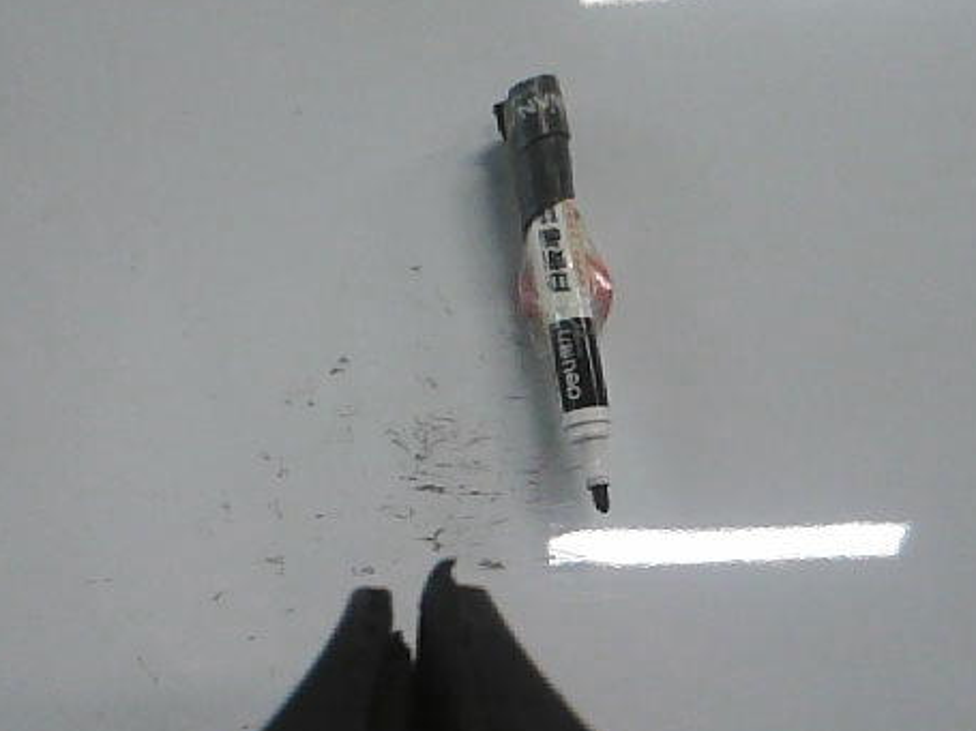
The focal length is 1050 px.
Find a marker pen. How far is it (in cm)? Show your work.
Pixel: (563, 279)
Endpoints: (537, 78), (593, 501)
Apparent size = sqrt((593 - 537)^2 + (501 - 78)^2) = 427 px
Actual size: about 13.3 cm
Distance = focal length * actual size / apparent size = 1050 * 13.3 / 427 = 32.7 cm
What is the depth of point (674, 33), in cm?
35.8
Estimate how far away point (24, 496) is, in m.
0.343
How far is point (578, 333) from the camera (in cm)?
31.8
